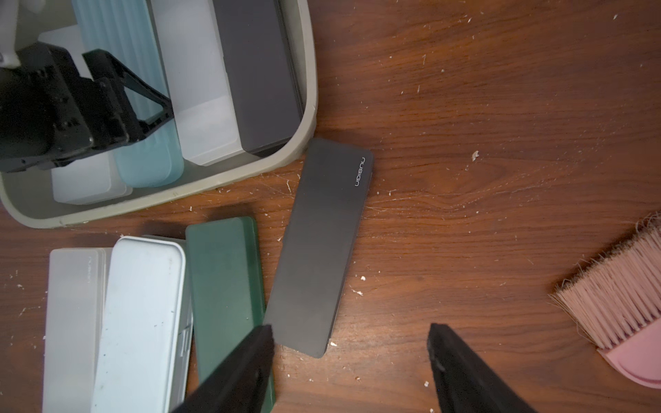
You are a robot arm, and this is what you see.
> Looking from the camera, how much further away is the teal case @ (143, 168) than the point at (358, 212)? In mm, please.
About 37 millimeters
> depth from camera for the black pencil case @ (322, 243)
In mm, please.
About 231 millimeters
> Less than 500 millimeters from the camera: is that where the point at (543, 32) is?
Yes
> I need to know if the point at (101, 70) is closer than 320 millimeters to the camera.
Yes
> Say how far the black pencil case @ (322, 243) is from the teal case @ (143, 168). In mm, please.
About 225 millimeters
